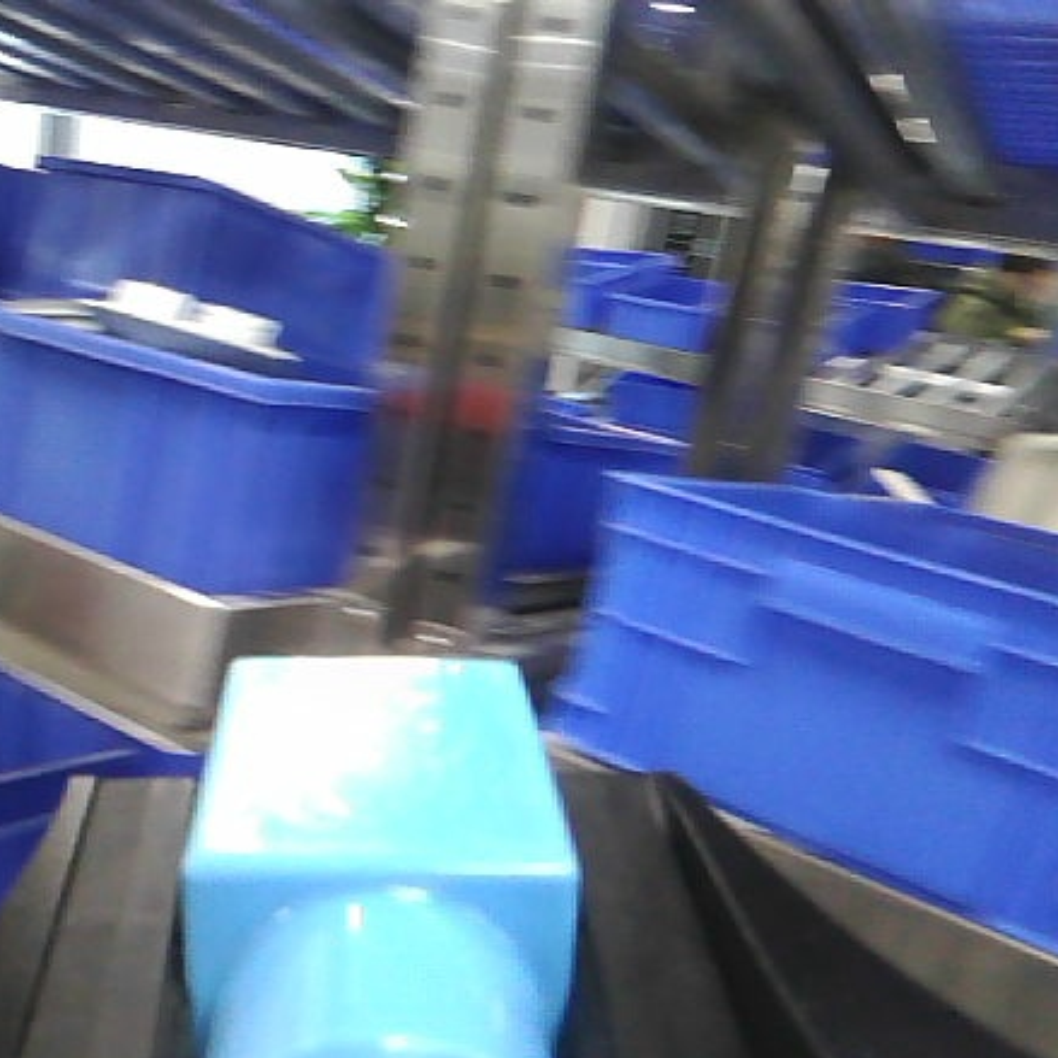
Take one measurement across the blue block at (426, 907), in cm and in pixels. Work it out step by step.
Real size ≈ 3.1 cm
Edge pixels: (184, 907), (574, 907)
Size in pixels = 574 - 184 = 390 px
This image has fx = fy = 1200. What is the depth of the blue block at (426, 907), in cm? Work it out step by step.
Depth = focal length × real size / size in pixels = 1200 × 3.1 / 390 = 9.5 cm
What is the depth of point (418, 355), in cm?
81.3
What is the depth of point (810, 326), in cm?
117.6
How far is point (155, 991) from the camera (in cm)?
8.8
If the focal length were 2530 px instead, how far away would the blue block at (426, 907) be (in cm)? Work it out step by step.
Depth = focal length × real size / size in pixels = 2530 × 3.1 / 390 = 20.1 cm
